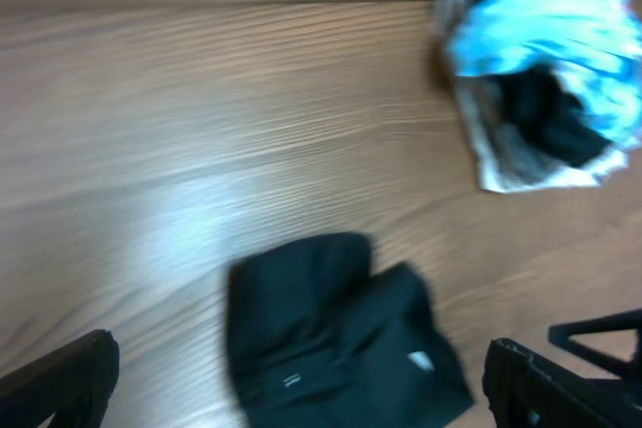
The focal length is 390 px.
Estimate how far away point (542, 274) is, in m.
0.527
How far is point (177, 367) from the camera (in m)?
0.339
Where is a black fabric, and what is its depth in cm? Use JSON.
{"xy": [329, 325], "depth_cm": 34.6}
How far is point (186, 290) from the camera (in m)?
0.350
